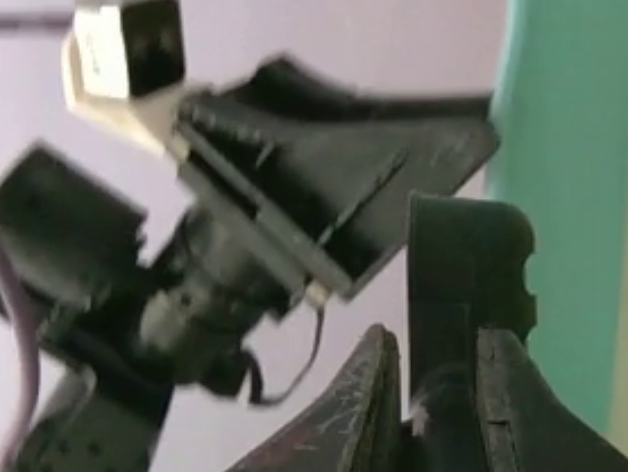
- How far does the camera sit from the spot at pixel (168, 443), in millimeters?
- around 789 millimeters
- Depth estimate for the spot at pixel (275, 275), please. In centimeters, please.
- around 36.5 centimeters
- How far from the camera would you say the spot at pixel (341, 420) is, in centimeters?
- around 10.1 centimeters
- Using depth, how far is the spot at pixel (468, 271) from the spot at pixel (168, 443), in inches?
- around 25.6 inches
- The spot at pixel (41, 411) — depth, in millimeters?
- around 425 millimeters
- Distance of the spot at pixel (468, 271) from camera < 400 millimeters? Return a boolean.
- true
